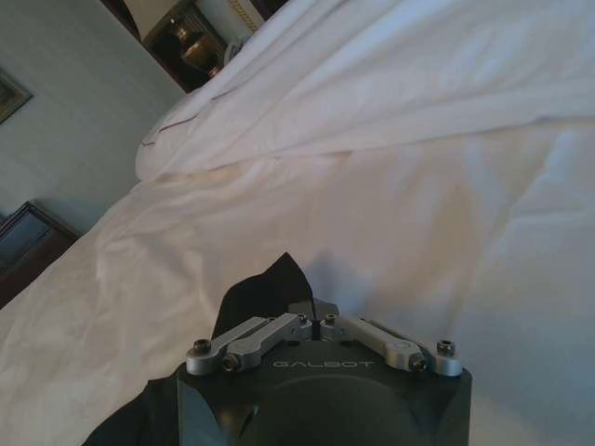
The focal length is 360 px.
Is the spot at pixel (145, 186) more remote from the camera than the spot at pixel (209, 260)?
yes
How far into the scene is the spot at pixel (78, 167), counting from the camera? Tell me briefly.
About 2.950 m.
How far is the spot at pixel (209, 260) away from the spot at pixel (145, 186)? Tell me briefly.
Roughly 0.797 m in a straight line.
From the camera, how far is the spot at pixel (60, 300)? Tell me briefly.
Roughly 0.752 m.
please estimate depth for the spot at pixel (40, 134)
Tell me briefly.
Around 2.800 m.
